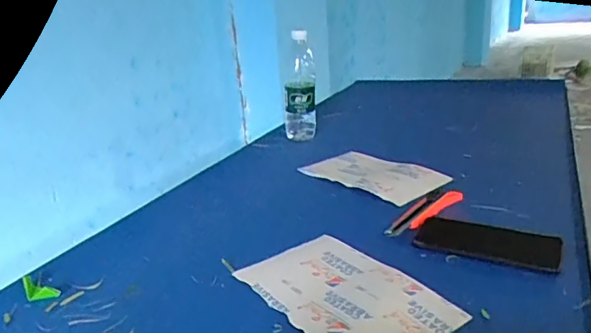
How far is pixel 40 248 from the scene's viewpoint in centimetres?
153.0

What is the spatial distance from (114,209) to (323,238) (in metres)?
1.449

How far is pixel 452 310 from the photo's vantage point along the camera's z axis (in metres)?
0.495

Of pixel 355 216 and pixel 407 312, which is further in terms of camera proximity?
pixel 355 216

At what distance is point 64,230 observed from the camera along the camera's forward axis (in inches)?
63.90

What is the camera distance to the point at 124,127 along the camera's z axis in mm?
1946

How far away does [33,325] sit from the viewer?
1.702 ft

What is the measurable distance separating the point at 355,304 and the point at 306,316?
5.2 cm

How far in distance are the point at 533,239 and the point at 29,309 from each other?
1.950 feet

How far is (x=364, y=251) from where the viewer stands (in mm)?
620

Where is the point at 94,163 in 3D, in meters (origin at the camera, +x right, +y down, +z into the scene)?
(-0.754, -0.012, 1.863)

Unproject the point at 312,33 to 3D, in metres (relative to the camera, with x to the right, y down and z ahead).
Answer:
(0.085, -0.679, 2.530)

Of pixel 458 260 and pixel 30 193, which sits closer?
pixel 458 260

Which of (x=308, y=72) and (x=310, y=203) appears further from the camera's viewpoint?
(x=308, y=72)

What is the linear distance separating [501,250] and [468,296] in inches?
5.61

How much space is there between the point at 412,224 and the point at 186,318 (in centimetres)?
32.2

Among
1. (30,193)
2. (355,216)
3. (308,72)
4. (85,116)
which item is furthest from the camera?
(85,116)

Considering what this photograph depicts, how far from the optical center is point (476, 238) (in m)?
0.635

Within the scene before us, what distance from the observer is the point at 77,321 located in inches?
20.75

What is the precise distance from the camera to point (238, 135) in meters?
2.338

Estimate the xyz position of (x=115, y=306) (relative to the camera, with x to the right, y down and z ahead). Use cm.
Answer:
(-19.8, 15.3, 54.4)

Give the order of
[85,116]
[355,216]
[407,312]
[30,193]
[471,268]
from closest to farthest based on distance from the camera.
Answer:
[407,312]
[471,268]
[355,216]
[30,193]
[85,116]

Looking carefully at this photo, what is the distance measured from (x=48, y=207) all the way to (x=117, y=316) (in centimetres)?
121.7
